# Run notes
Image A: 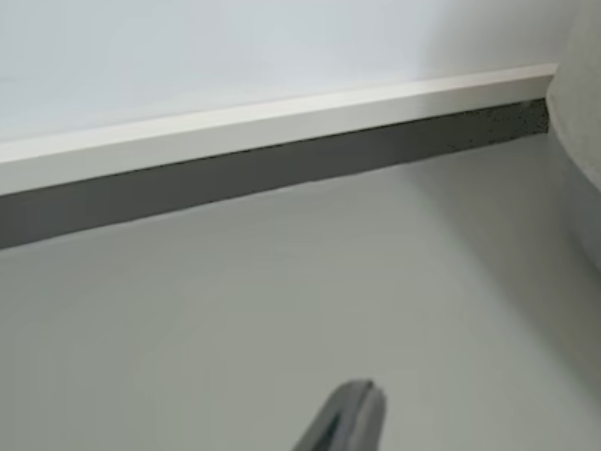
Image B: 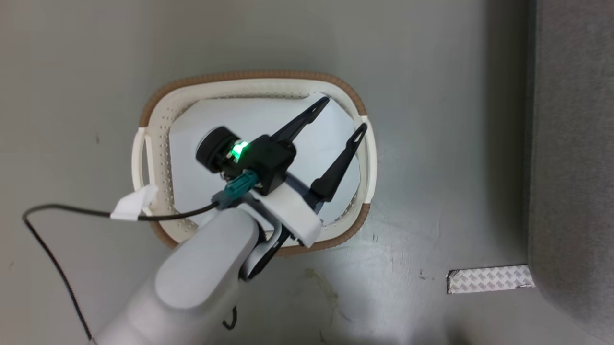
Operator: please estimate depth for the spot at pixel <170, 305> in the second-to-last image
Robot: 467 mm
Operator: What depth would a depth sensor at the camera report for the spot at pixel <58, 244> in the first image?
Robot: 495 mm
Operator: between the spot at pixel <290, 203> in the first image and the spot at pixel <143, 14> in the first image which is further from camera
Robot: The spot at pixel <290, 203> in the first image
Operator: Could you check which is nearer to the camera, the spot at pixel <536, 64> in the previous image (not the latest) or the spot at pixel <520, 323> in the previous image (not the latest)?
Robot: The spot at pixel <520, 323> in the previous image (not the latest)
